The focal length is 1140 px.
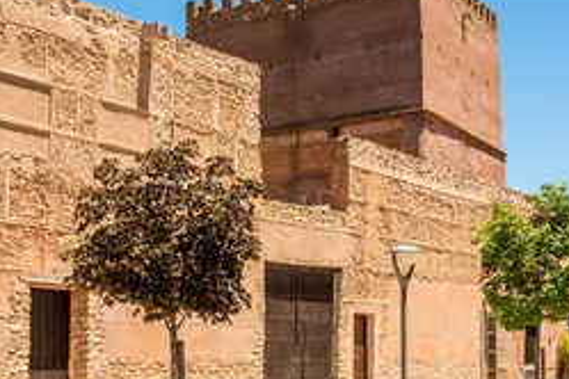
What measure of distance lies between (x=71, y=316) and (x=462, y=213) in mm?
15918

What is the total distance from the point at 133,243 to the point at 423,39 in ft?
76.6

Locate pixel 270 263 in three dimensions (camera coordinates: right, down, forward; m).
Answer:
(-0.30, 1.58, 24.38)

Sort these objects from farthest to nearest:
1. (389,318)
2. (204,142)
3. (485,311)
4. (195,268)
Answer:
(485,311) → (389,318) → (204,142) → (195,268)

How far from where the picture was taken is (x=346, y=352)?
26703mm

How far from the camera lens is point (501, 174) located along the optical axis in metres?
41.8

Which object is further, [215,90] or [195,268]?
[215,90]

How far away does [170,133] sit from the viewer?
2173cm

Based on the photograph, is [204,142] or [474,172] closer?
[204,142]

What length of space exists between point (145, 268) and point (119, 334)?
6820mm

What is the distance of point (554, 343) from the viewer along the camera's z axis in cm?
3918

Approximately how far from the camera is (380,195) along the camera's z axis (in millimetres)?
28643

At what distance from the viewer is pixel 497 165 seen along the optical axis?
41493 mm

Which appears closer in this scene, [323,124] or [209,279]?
[209,279]

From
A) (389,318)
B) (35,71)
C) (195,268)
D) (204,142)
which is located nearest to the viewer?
(195,268)

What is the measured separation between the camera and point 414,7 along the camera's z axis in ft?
117

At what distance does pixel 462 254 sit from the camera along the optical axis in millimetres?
32537

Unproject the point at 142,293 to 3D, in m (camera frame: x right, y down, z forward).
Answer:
(-1.71, 1.25, 13.66)

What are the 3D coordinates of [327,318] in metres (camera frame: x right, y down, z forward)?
(0.97, 2.95, 26.42)

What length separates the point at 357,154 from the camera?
91.4 feet

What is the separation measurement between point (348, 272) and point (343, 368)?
87.2 inches

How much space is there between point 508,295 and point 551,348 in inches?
544

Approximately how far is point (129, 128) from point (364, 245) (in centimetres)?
875
